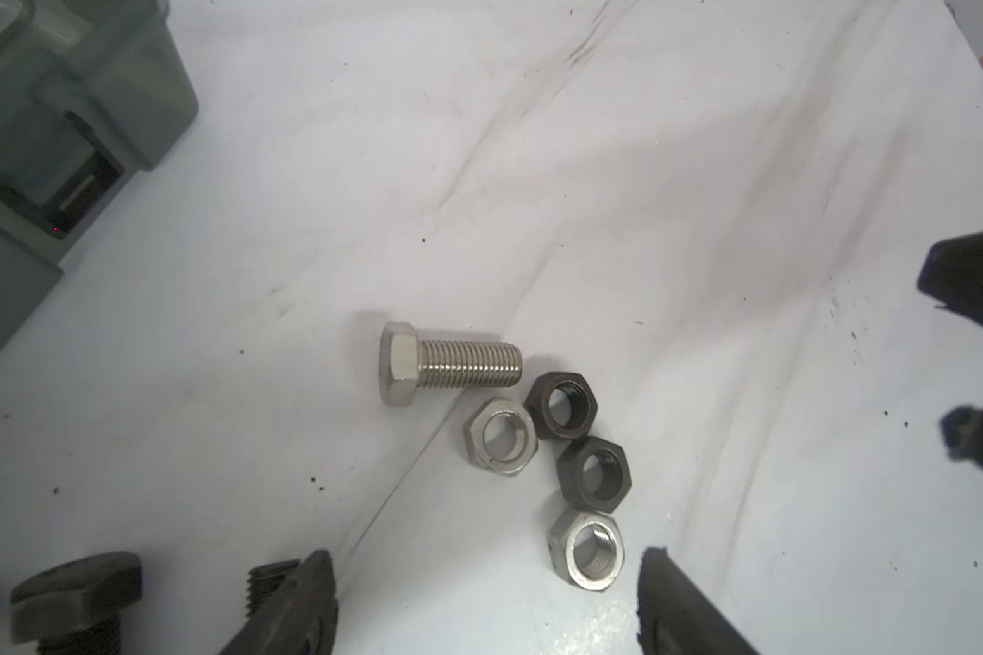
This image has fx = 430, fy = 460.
so where's the silver bolt relative to the camera? x, y, z please, in centimetres, axes x forward, y left, z up.
=> [13.6, 2.3, -0.9]
